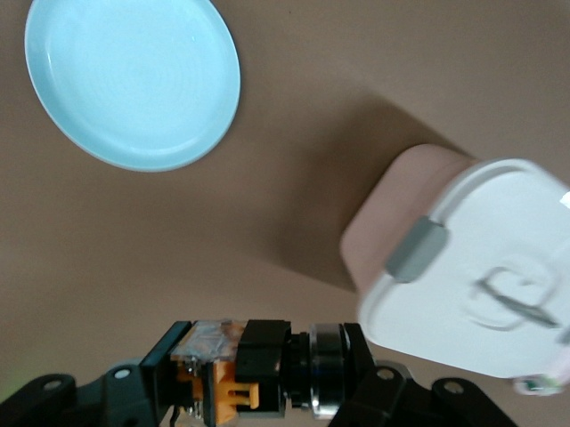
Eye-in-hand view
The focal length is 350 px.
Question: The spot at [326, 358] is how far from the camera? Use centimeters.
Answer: 12.2 cm

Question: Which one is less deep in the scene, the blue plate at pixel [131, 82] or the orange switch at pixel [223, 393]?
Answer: the orange switch

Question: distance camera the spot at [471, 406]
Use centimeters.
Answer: 9.5 cm

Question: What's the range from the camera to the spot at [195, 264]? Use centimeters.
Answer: 45.5 cm

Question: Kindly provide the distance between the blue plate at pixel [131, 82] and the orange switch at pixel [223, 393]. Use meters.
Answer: 0.315 m

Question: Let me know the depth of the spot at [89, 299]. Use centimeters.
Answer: 44.5 cm

